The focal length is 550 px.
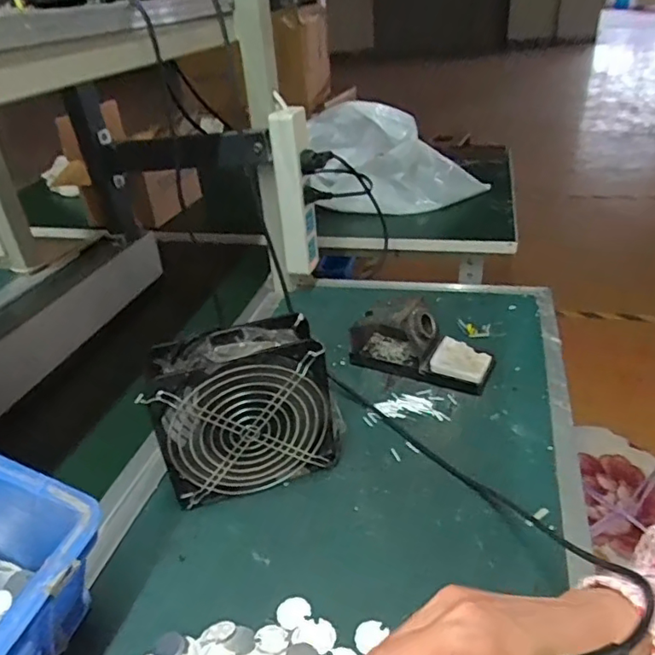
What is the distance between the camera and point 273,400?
46.4cm

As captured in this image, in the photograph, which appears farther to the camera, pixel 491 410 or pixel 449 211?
pixel 449 211

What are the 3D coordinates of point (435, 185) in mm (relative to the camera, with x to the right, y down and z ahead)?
(206, -272, 1045)

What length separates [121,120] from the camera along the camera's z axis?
1170mm

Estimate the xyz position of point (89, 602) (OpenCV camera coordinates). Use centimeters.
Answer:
(-18.3, 21.1, 42.0)

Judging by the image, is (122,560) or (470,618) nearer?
(470,618)

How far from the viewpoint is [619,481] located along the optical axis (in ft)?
2.615

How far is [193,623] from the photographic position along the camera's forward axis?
16.20 inches

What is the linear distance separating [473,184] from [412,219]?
0.554ft

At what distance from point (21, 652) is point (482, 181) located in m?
1.078

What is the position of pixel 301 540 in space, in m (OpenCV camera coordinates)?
(-0.022, 0.180, 0.463)

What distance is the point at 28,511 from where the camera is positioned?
1.218 ft

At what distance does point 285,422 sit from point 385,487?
11.3 cm

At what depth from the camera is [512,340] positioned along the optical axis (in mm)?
667

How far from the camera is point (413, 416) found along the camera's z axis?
580 mm

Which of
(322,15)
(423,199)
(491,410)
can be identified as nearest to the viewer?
(491,410)

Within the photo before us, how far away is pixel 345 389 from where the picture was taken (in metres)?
0.614

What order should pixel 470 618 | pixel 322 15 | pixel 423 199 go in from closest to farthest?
pixel 470 618
pixel 423 199
pixel 322 15

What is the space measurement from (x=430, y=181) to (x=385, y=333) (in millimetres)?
469

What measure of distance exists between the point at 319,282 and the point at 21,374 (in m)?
0.417

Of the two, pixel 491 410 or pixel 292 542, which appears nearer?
pixel 292 542

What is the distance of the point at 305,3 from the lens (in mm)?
2192

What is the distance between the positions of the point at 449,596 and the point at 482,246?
2.502 ft
